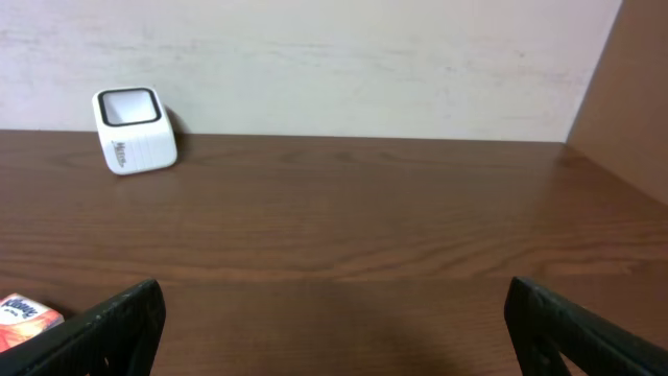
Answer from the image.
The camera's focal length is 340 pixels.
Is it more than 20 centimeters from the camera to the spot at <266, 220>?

yes

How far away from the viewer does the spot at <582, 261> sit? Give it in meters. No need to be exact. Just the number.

0.36

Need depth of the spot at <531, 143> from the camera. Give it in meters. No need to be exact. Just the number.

0.65

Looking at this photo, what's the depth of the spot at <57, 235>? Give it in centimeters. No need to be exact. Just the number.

35

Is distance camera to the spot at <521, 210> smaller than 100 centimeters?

yes

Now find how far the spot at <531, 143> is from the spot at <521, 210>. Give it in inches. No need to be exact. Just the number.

11

